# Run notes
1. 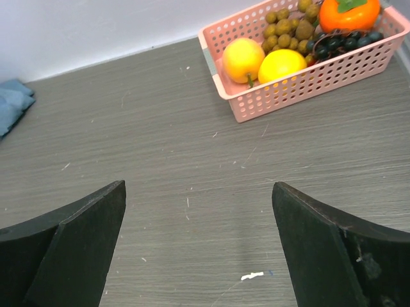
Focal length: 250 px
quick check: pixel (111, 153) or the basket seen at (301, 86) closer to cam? The basket seen at (301, 86).
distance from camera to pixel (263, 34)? 532 millimeters from the camera.
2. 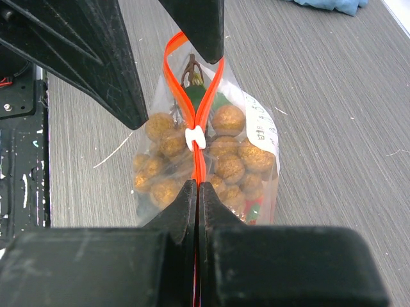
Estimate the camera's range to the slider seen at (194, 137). Close to 160 millimeters.
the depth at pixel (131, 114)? It's about 127 millimeters away.
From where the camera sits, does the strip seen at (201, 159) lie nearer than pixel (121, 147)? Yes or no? Yes
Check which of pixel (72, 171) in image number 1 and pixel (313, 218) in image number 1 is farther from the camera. My answer is pixel (72, 171) in image number 1.
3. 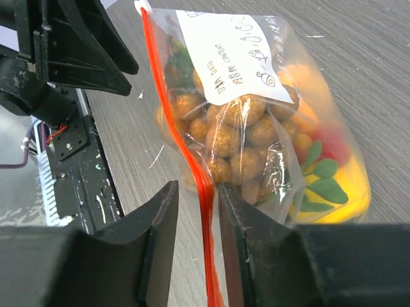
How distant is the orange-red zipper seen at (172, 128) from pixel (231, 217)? Approximately 86 millimeters.
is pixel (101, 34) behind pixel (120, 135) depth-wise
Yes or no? No
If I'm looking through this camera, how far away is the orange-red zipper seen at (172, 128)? The camera is 161 millimeters from the orange-red zipper seen at (172, 128).
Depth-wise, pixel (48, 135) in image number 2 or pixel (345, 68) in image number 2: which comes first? pixel (48, 135) in image number 2
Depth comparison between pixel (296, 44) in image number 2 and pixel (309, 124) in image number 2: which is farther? Pixel (296, 44) in image number 2, by depth.
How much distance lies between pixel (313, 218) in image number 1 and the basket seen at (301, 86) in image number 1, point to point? I get 379 millimeters.
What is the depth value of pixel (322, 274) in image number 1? It's 88 millimeters away.
